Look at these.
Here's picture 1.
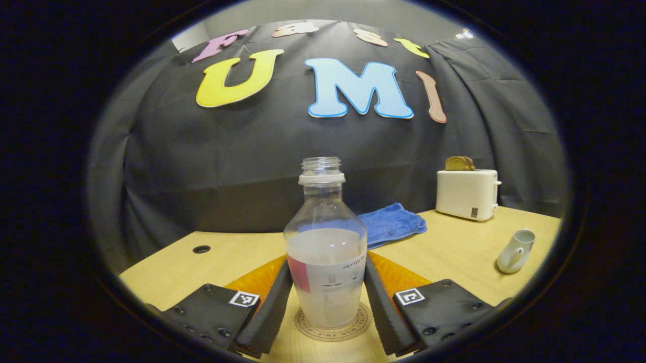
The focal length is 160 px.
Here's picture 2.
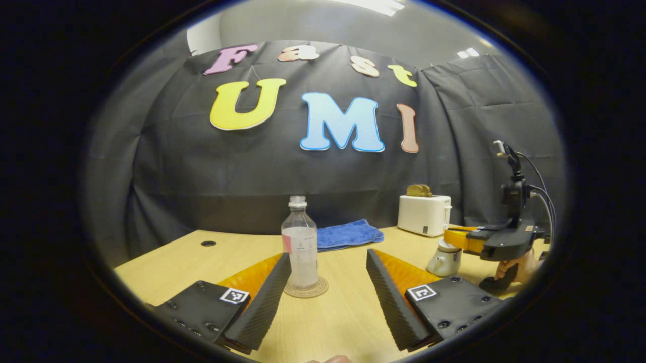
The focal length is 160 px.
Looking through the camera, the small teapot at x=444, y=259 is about 0.23m away.
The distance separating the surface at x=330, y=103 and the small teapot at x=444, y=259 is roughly 0.79m.
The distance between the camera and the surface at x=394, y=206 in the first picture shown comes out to 0.51m.
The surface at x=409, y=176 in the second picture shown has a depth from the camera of 0.74m.
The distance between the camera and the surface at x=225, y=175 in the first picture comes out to 0.45m.
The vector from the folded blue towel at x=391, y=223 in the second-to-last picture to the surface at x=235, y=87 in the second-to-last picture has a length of 0.74m.
